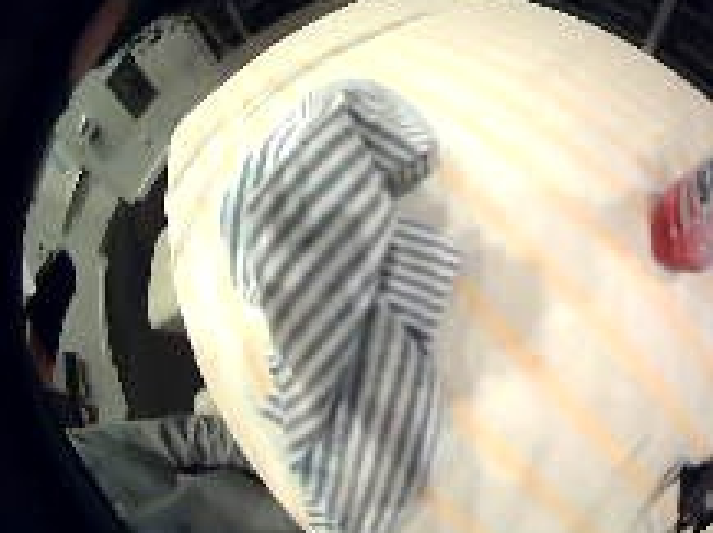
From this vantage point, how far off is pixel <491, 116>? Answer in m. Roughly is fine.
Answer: About 0.23 metres from the camera.
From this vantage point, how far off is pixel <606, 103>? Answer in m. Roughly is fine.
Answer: About 0.18 metres from the camera.
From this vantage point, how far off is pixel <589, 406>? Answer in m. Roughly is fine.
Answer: About 0.13 metres from the camera.
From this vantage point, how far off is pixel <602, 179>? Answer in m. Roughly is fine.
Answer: About 0.17 metres from the camera.
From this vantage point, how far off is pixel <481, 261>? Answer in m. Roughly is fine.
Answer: About 0.19 metres from the camera.
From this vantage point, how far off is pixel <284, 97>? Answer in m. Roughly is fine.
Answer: About 0.38 metres from the camera.
